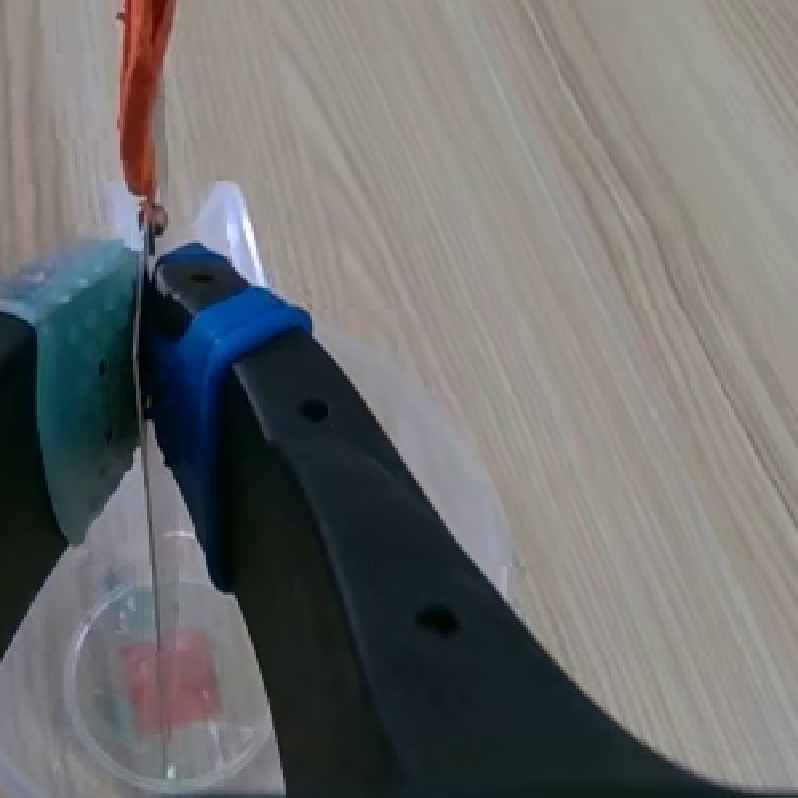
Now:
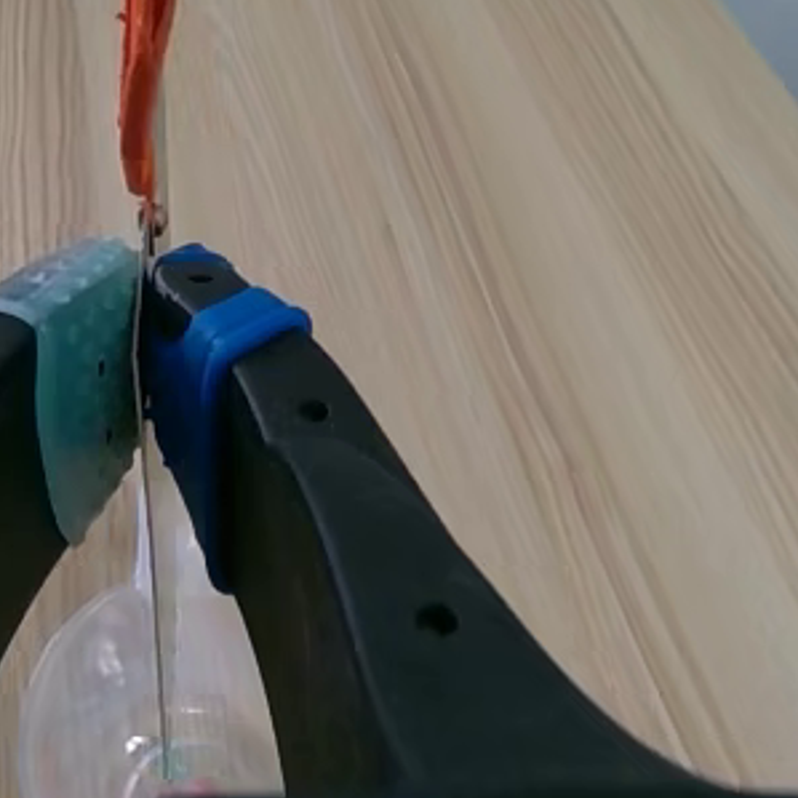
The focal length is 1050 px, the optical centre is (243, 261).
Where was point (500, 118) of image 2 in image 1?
out of view
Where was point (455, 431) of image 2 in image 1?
[507, 182]
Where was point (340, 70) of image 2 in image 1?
out of view
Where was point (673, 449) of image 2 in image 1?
[779, 218]
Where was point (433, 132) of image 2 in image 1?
out of view
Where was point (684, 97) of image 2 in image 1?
out of view
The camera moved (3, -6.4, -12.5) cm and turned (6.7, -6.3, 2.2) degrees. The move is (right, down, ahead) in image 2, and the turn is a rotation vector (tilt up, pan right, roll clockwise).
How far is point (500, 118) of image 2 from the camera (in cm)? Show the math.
Same point in image 1: out of view, so can't triangulate
Depth ≈ 58.2 cm
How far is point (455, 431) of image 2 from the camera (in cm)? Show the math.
Same point in image 1: (507, 182)
Lens distortion: small
Without the rotation = (507, 182) rotated by (-6.7, 6.3, -2.2) degrees = (632, 292)
Parallax in x = 632 - 455 = 177 px
Pixels from centre = 632 - 243 = 389 px
Depth = (focal length × move right - pixels from centre × move ahead) / parallax = (1050 × 3 - 389 × (-12.5)) / 177 = (3150 - (-4862.5)) / 177 = 8012.5 / 177 = 45.3 cm
